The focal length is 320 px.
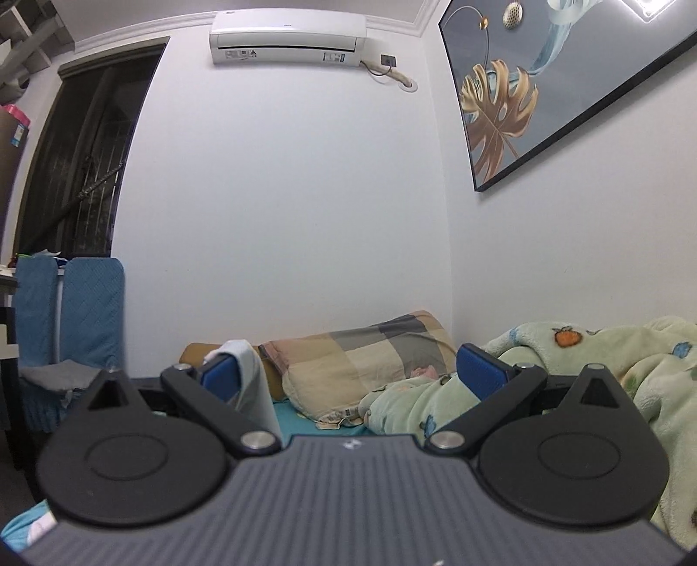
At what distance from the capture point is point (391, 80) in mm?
1529

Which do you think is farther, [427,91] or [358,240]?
[427,91]

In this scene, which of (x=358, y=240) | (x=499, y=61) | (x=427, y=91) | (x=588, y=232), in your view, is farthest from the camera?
(x=427, y=91)

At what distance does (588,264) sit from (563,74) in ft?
1.679

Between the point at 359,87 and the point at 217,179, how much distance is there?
851 mm

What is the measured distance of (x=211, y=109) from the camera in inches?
52.42

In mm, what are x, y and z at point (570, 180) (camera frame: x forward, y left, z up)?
(700, -573, 240)

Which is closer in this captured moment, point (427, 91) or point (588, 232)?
point (588, 232)

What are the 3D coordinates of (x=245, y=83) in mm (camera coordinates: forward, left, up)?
(1382, 555, 947)

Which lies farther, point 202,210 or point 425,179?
point 425,179

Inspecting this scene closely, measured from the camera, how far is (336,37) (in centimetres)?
133.2

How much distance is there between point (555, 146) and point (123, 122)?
2.026m

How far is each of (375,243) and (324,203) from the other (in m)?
0.274

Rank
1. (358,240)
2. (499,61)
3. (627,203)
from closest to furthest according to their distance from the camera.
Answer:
(627,203) → (499,61) → (358,240)

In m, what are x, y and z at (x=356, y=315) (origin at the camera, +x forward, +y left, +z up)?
(1.298, -0.010, -0.180)

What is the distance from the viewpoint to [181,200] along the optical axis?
1.246 metres

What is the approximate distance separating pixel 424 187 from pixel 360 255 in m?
0.458

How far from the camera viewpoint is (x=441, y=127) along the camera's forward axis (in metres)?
1.450

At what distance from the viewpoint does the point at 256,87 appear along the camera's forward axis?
1.390 meters

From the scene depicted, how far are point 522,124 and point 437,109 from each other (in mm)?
752

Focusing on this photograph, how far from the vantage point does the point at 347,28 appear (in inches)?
52.61

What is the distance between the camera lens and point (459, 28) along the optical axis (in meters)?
1.099

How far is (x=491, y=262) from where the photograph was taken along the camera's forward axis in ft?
3.617
